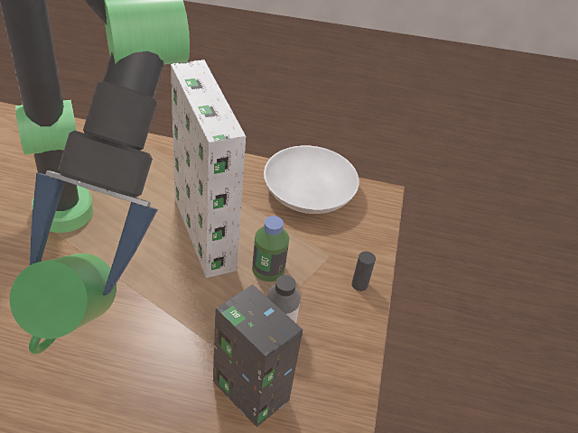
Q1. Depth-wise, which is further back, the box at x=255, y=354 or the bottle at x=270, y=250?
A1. bottle

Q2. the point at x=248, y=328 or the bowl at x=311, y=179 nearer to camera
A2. point at x=248, y=328

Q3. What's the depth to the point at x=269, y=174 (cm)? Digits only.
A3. 127.9

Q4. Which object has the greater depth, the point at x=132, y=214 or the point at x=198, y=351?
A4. point at x=198, y=351

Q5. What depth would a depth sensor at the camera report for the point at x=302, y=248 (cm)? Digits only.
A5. 119.1

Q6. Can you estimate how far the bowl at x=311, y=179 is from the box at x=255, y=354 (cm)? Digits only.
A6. 54.8

